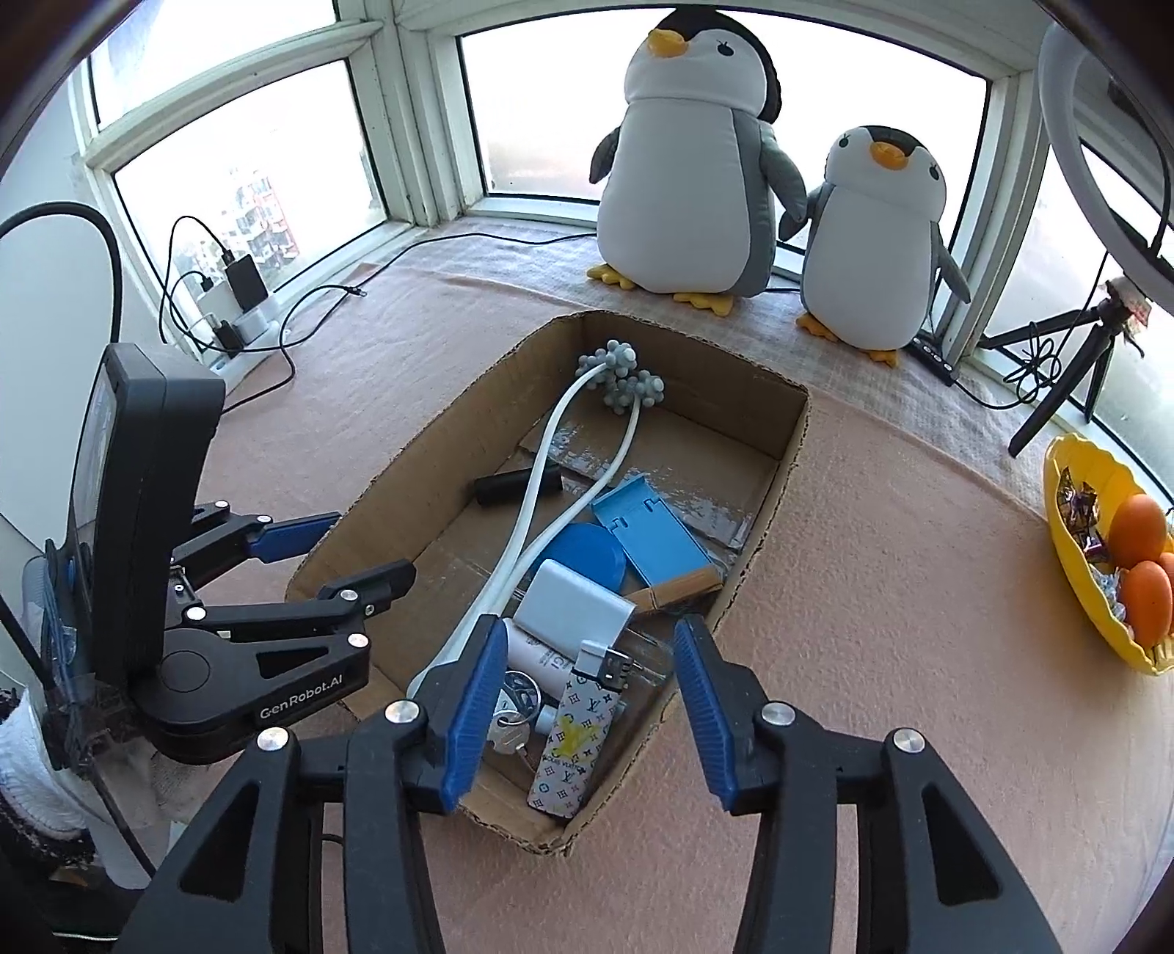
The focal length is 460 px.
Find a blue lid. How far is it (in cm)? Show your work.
Position in the image: (582, 551)
Edge pixels: (547, 546), (626, 563)
Span in pixels = √((626 − 547)² + (563 − 546)²) = 81 px
Actual span ≈ 4.2 cm
Depth = focal length × actual span / span in pixels = 460 × 4.2 / 81 = 23.9 cm
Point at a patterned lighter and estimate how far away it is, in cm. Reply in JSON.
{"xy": [579, 726], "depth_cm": 17.3}
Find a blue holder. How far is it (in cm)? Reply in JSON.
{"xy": [652, 539], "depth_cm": 23.9}
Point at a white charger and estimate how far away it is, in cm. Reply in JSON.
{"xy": [573, 609], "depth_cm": 19.3}
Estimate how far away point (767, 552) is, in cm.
24.3
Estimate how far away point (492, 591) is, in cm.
20.9
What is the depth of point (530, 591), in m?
0.202
